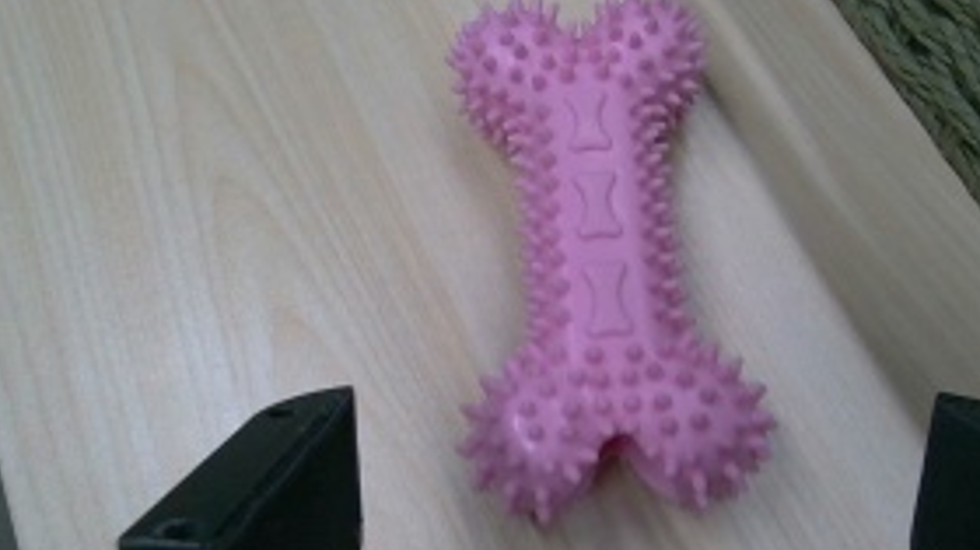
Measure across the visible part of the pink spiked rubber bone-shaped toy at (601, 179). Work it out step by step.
Actual size ≈ 9.4 cm
Edge pixels: (592, 21), (618, 455)
Size in the image = sqrt((618 - 592)^2 + (455 - 21)^2) = 435 px
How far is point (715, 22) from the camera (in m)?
0.200
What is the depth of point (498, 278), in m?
0.179
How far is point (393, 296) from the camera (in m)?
0.179
